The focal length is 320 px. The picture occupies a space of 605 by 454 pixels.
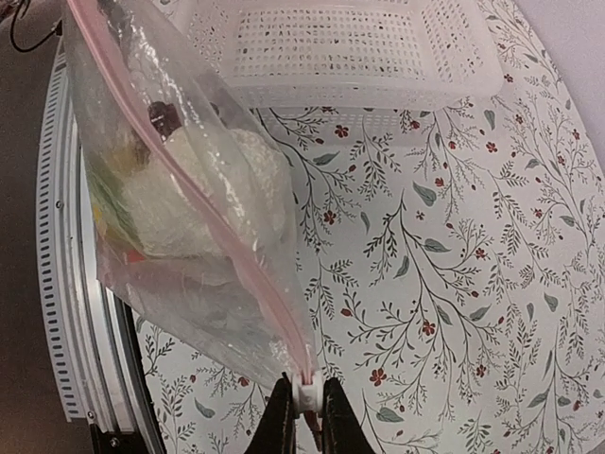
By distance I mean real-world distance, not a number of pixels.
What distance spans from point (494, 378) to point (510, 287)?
0.367 feet

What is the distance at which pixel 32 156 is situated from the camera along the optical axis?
36.3 cm

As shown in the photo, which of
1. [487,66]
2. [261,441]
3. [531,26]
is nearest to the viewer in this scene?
[261,441]

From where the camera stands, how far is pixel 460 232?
34.0 centimetres

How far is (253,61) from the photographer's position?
382 mm

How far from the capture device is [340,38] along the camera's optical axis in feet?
1.282

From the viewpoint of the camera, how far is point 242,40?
39.1 cm

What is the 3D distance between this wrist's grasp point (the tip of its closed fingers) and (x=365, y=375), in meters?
0.249

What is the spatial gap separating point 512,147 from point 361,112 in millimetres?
215

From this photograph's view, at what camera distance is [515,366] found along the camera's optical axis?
1.006ft

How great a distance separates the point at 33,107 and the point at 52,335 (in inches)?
14.56

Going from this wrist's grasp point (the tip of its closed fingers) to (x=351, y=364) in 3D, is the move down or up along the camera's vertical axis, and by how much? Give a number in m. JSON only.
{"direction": "down", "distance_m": 0.093}

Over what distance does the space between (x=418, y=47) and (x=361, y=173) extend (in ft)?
0.725

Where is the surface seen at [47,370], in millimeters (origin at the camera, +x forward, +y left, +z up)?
(302, 339, -192)

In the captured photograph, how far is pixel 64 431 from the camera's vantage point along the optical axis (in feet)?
0.936

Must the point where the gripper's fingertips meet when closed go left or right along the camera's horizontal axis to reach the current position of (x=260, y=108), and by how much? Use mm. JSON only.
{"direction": "left", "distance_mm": 53}

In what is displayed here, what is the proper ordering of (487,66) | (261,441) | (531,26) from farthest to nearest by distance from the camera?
(531,26) → (487,66) → (261,441)

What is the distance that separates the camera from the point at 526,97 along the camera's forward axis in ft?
1.251

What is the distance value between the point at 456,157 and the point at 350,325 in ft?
0.773

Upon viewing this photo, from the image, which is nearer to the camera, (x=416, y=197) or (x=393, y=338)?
(x=393, y=338)

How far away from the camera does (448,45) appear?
352 mm

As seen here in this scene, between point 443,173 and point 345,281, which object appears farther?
point 443,173

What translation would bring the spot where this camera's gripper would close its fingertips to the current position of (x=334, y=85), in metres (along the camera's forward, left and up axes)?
(0.179, -0.026, 0.178)

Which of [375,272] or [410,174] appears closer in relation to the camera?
[375,272]

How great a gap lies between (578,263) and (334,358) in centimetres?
35.8

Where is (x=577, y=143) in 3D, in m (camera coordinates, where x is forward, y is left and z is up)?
(0.368, -0.429, 0.128)

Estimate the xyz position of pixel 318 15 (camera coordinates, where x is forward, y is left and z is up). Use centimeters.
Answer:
(39.9, -2.1, 30.3)
